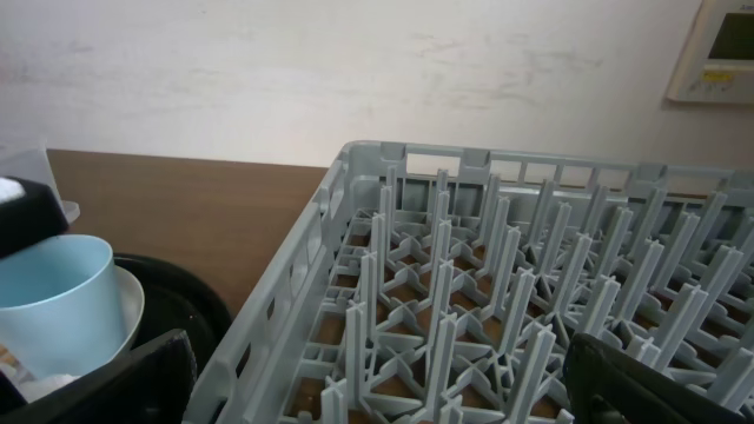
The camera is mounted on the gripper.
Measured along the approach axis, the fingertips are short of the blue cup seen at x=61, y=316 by 9.3 centimetres.
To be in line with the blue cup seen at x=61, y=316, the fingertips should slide 17.3 centimetres left.
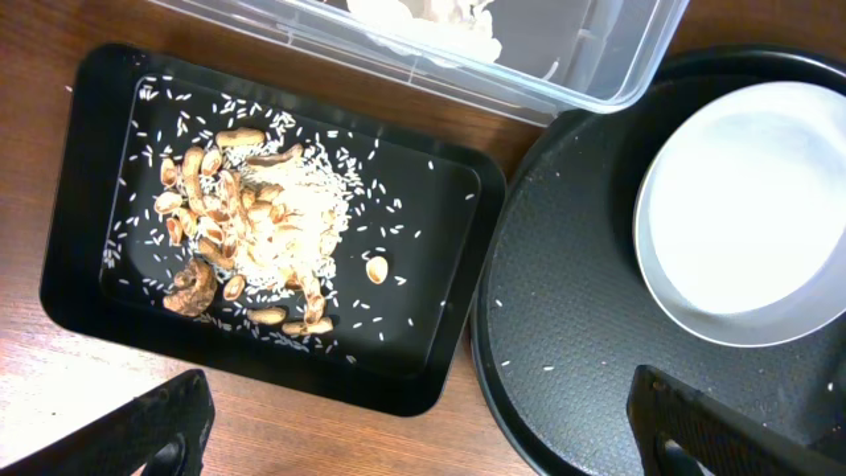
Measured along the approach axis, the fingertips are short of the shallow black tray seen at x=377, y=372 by 18.1 centimetres.
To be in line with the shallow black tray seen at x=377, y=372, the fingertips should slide 3.6 centimetres left.
